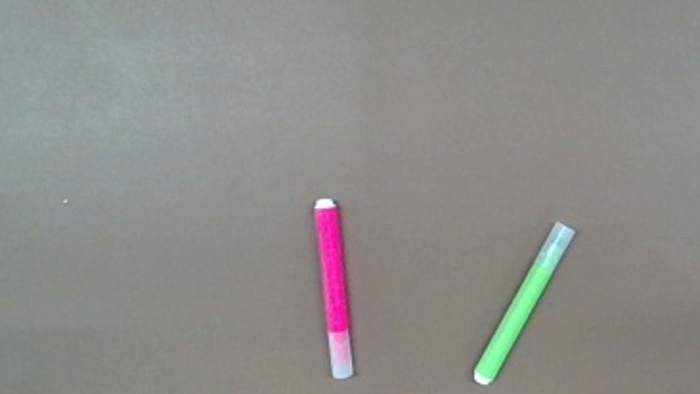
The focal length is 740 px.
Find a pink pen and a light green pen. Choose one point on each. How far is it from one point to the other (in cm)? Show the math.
Pink pen: at (326, 209), depth ≈ 53.1 cm
Light green pen: at (544, 266), depth ≈ 53.7 cm
Difference across the image ≈ 16.2 cm
Depth difference = 53.7 - 53.1 = 0.6 cm
Straight-line distance = √(difference across the image² + depth difference²) = √(16.2² + 0.6²) = 16.2 cm
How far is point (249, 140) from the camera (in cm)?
53.3
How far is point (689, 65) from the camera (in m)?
0.521
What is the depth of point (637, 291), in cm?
55.0
